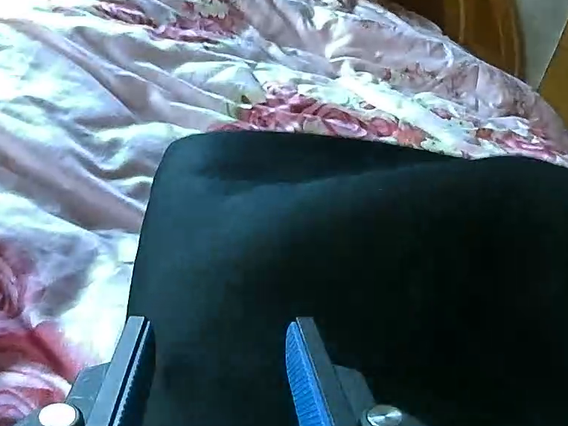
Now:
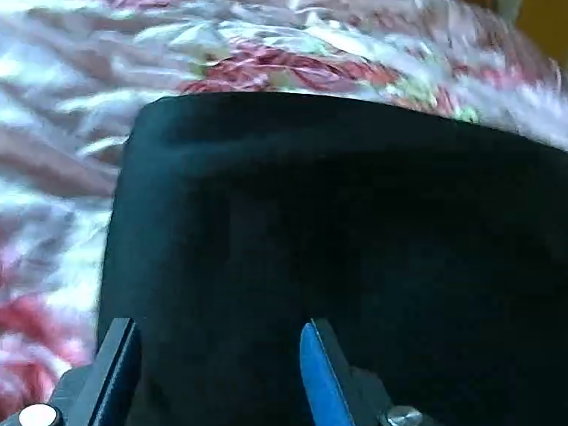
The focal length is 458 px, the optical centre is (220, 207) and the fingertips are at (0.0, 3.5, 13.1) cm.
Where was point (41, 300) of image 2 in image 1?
[61, 331]
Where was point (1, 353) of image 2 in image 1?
[19, 376]
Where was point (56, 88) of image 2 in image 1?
[94, 114]
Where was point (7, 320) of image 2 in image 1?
[27, 347]
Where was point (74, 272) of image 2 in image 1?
[96, 307]
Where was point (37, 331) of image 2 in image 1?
[55, 361]
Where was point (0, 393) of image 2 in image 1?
[15, 414]
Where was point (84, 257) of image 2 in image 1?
[107, 293]
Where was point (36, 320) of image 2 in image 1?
[54, 351]
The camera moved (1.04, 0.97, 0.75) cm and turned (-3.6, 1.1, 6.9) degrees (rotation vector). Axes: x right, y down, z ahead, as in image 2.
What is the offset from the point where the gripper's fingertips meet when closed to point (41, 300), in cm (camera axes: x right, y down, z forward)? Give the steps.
In image 1: (61, 331)
Lens distortion: too large to triangulate
Depth by eye ≈ 18.0 cm
Right of the camera ≈ -7.6 cm
Down from the camera ≈ 3.9 cm
Offset = (right, down, depth) - fingertips = (-7.6, 3.9, 18.0) - (0.0, 3.5, 13.1) = (-7.6, 0.4, 4.9) cm
Between the fingers? no
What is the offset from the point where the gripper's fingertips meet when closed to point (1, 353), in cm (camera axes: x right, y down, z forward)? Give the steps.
In image 1: (19, 376)
Lens distortion: too large to triangulate
Depth by eye ≈ 16.1 cm
Right of the camera ≈ -8.7 cm
Down from the camera ≈ 5.8 cm
Offset = (right, down, depth) - fingertips = (-8.7, 5.8, 16.1) - (0.0, 3.5, 13.1) = (-8.7, 2.3, 3.0) cm
Between the fingers? no
